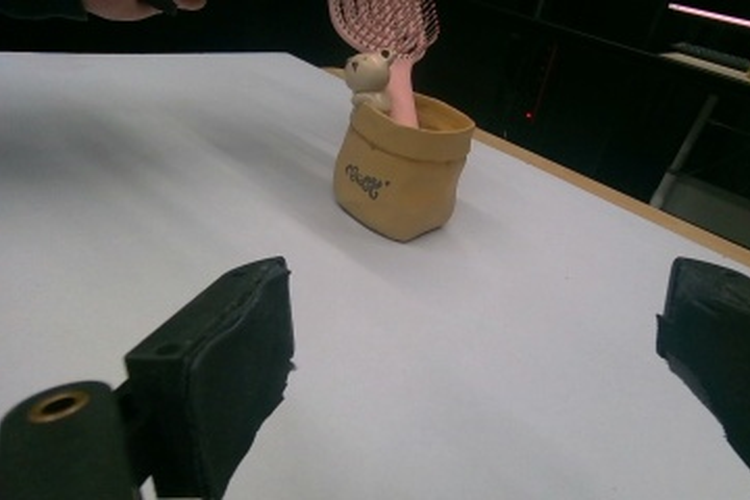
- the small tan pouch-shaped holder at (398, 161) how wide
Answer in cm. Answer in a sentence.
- The breadth of the small tan pouch-shaped holder at (398, 161) is about 7.7 cm.
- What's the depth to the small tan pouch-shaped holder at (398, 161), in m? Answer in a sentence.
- The distance between the lens and the small tan pouch-shaped holder at (398, 161) is 0.266 m.
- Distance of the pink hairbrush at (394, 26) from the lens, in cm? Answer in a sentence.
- Seen from the camera, the pink hairbrush at (394, 26) lies at a depth of 30.2 cm.
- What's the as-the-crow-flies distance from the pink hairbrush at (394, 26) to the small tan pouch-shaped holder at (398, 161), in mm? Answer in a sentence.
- The distance of the pink hairbrush at (394, 26) from the small tan pouch-shaped holder at (398, 161) is about 104 mm.
